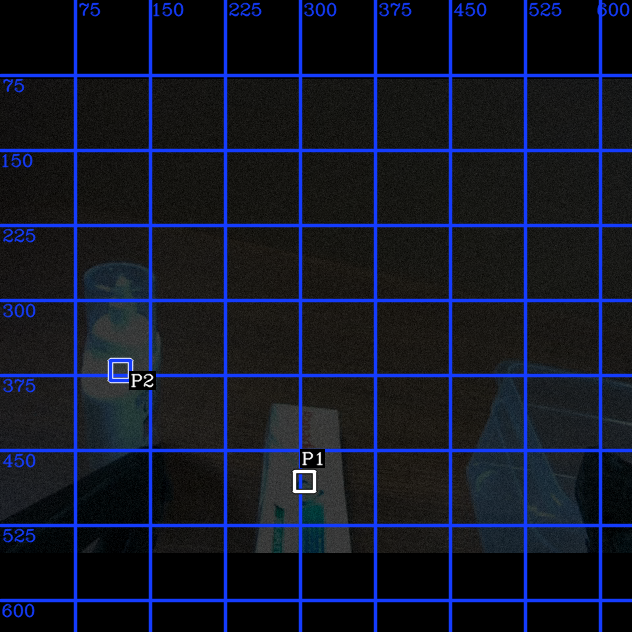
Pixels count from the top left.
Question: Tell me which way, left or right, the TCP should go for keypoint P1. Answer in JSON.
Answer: {"estimate": "left"}

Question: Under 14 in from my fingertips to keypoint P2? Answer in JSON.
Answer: {"estimate": true}

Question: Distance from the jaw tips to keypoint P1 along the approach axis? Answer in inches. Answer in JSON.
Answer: {"estimate_in": 4.6}

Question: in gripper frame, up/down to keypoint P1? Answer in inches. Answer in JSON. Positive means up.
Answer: {"up_in": -5.2}

